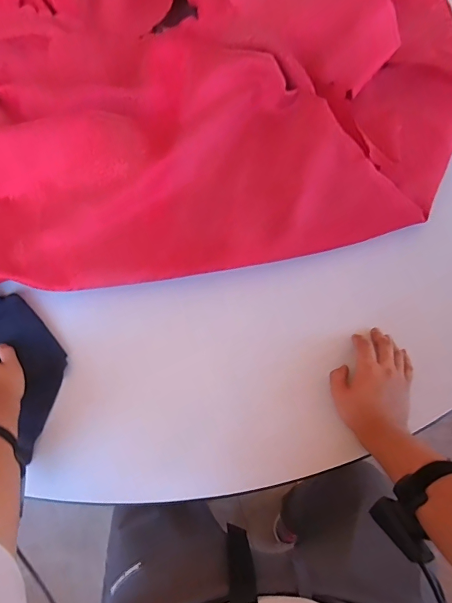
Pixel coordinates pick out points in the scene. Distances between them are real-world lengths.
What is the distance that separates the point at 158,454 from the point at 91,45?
73.0 centimetres

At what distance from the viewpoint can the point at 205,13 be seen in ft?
2.798

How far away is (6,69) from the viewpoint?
73.4cm

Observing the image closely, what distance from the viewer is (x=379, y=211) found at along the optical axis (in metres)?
0.679

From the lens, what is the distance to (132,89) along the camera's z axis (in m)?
0.747

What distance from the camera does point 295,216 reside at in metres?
0.673

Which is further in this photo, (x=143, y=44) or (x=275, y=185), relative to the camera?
(x=143, y=44)

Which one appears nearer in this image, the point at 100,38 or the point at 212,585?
the point at 212,585

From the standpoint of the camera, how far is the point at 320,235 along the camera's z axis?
0.679 m

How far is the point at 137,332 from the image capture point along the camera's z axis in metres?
0.586

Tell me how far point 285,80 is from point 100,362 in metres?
0.544

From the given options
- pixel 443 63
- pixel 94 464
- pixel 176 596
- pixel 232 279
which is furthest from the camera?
pixel 443 63

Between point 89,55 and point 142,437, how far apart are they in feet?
2.220

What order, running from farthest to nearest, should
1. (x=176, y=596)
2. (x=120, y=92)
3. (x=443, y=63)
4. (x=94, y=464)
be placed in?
(x=443, y=63) > (x=120, y=92) > (x=94, y=464) > (x=176, y=596)

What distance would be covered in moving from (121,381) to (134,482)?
14.4cm

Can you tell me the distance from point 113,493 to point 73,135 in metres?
0.542

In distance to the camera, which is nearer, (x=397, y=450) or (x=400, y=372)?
(x=397, y=450)

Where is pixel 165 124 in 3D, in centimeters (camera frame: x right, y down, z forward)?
(-10.6, -28.2, 71.4)

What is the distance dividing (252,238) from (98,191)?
0.818ft

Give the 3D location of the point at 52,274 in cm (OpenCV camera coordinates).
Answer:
(-25.5, -3.5, 57.6)

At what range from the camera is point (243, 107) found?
73.6 centimetres

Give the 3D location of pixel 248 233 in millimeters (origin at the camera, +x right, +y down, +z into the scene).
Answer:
(30, -98, 666)

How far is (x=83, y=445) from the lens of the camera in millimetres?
502
